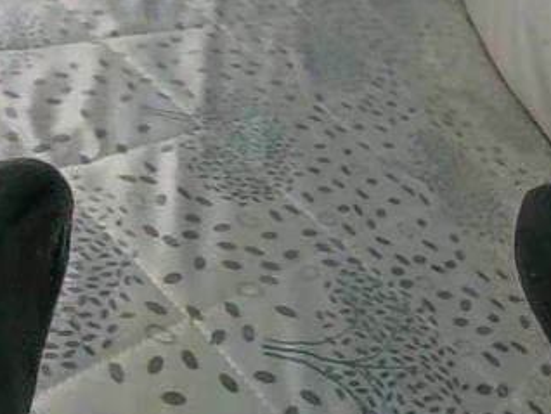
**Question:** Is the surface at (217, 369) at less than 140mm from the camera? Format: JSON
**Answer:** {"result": false}

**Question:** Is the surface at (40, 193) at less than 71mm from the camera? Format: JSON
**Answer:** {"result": false}

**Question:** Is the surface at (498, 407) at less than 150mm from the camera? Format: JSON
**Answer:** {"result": false}

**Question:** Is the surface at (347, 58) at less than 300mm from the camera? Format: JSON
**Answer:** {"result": false}

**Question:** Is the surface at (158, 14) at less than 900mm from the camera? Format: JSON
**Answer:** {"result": true}

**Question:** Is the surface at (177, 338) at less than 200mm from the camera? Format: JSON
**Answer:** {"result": false}

